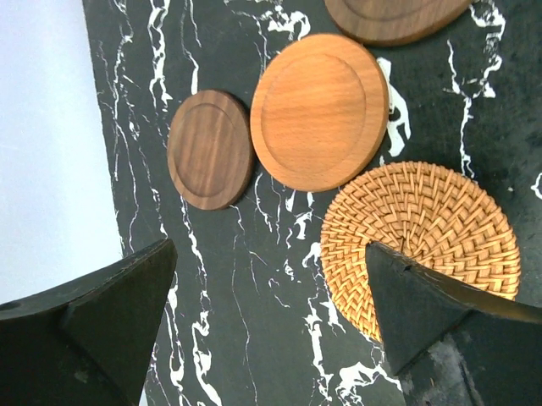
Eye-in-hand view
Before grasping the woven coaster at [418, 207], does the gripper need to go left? No.
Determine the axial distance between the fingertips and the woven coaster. 2.4 centimetres.
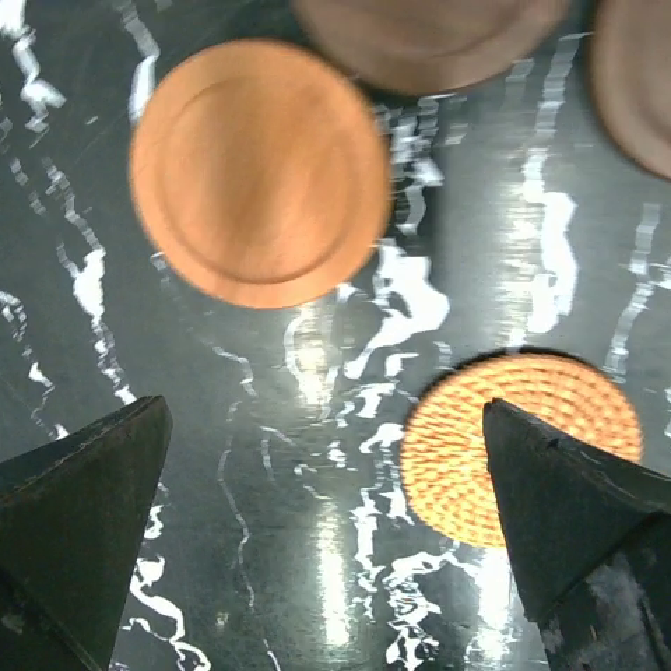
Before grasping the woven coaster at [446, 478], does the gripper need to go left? No.
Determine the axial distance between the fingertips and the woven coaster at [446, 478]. 2.5 centimetres.
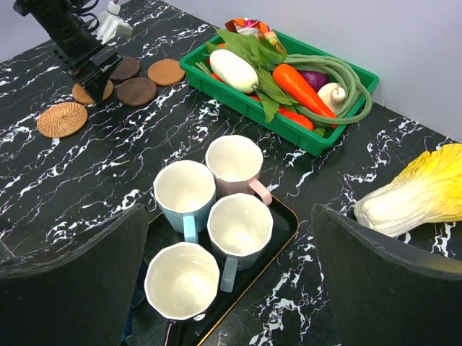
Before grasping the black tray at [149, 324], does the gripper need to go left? Yes.
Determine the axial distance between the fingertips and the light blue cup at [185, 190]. 16.3 centimetres.
